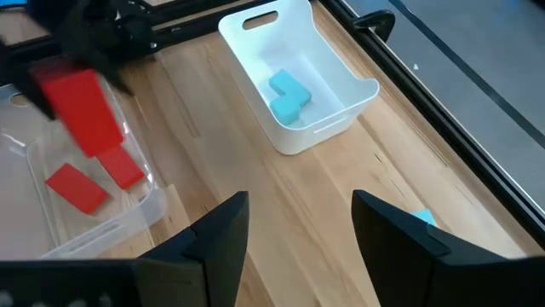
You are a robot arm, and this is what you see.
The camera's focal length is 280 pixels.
The overall length of the red block at pixel (69, 182) works out to 6.6 centimetres.
The camera's distance to the red block at pixel (69, 182) comes out to 31.6 centimetres.
